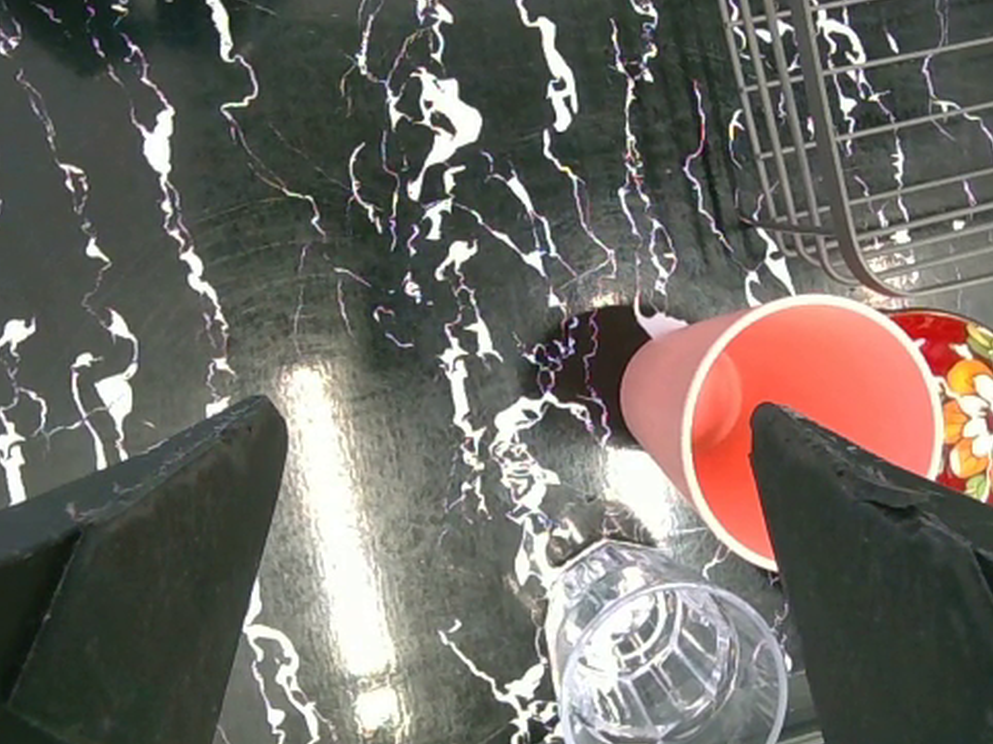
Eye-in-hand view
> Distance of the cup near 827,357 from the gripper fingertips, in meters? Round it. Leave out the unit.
0.18
